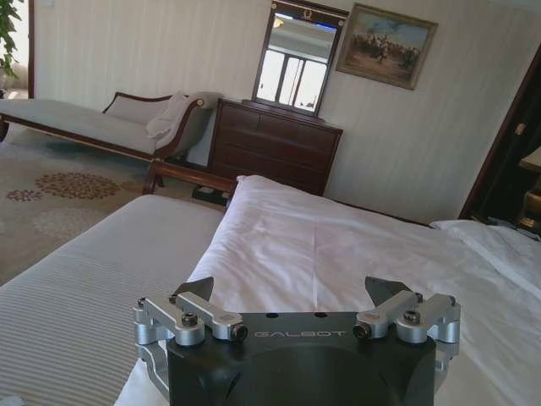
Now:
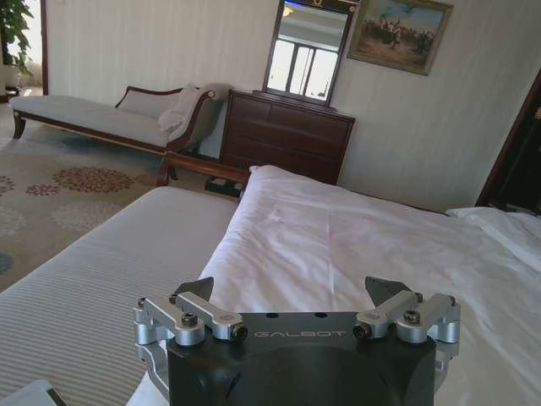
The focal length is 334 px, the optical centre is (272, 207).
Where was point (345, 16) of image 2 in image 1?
[334, 30]
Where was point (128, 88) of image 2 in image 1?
[117, 94]
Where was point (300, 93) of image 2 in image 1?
[289, 103]
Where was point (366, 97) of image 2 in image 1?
[353, 109]
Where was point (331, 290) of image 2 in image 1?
[315, 304]
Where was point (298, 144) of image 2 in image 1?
[286, 154]
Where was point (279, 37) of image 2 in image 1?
[269, 47]
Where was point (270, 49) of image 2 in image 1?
[260, 59]
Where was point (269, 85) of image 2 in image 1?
[258, 95]
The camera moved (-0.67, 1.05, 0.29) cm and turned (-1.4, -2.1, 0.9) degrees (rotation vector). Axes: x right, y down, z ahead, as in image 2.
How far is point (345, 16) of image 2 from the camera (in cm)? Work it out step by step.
Match in image 1: (334, 30)
Lens distortion: small
With the camera's turn undone = (334, 30) rotated by (1.4, 2.1, -0.9) degrees = (345, 17)
Disparity in y = 17 − 16 = 1 px, too small to triangulate
Depth by eye ≈ 307.3 cm
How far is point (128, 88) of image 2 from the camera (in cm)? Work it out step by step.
Match in image 1: (117, 94)
Lens distortion: small
With the camera's turn undone = (117, 94) rotated by (1.4, 2.1, -0.9) degrees = (129, 89)
Disparity in x = 129 − 128 = 1 px, too small to triangulate
Depth by eye ≈ 351.2 cm
